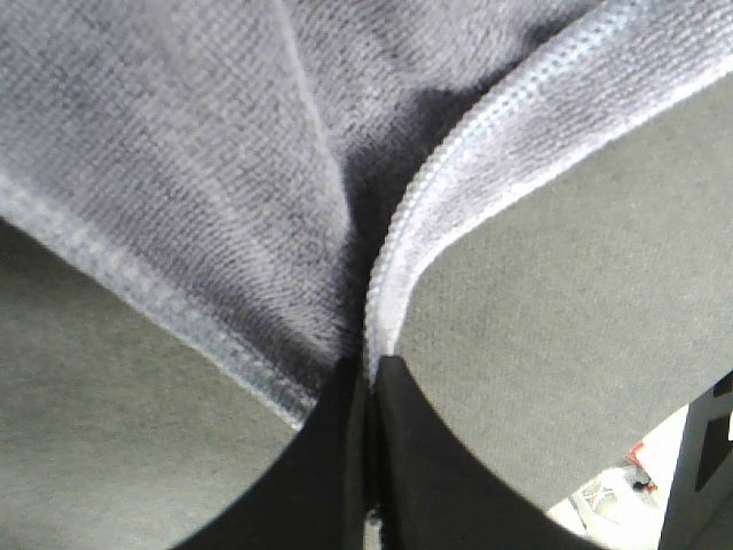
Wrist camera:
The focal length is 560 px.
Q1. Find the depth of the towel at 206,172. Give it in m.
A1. about 0.105m

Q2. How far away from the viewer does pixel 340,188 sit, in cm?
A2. about 11.2cm

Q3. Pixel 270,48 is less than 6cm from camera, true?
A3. no

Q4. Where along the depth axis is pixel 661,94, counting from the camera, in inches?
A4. about 4.5in

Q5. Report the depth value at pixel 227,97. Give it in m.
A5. about 0.098m

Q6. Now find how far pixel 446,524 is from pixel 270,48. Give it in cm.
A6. about 7.6cm

